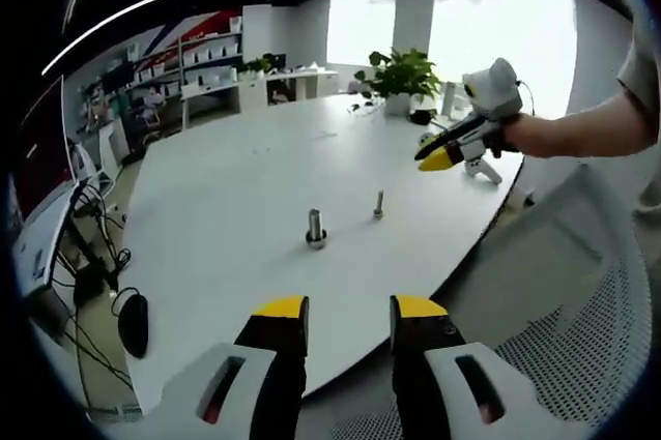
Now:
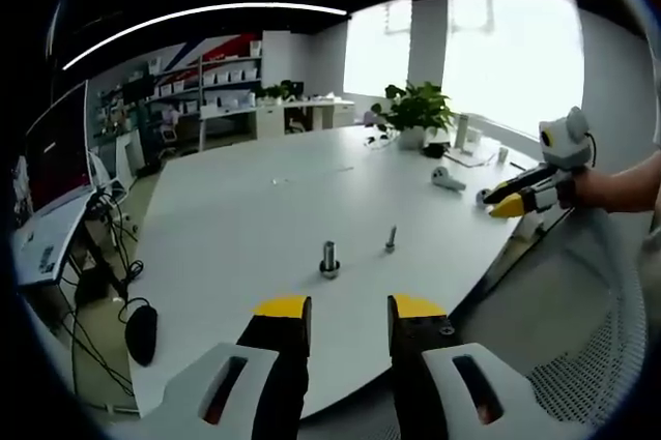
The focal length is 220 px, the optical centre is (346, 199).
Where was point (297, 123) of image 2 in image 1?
[281, 95]
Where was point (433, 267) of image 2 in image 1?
[423, 234]
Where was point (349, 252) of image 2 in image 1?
[336, 219]
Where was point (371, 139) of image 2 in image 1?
[355, 106]
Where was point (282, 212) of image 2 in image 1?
[266, 184]
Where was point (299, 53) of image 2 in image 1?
[281, 26]
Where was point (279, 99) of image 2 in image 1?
[261, 73]
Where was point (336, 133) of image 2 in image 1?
[319, 101]
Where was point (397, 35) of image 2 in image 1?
[382, 4]
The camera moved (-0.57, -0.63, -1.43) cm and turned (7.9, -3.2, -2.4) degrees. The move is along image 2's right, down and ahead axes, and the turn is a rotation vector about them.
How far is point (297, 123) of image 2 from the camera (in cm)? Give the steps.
Same point in image 1: (281, 95)
Lens distortion: too large to triangulate
Depth by eye ≈ 411.8 cm
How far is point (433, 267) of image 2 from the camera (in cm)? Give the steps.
Same point in image 1: (423, 234)
Lens distortion: too large to triangulate
Depth by eye ≈ 38.9 cm
